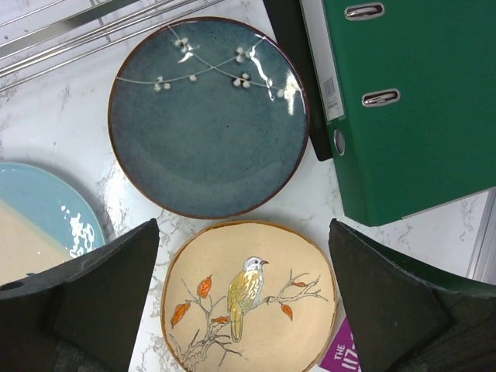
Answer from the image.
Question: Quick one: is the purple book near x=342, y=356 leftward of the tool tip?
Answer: no

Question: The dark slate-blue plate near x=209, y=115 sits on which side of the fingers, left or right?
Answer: left

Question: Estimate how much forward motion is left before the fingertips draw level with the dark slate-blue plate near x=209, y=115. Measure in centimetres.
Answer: 19.9 cm

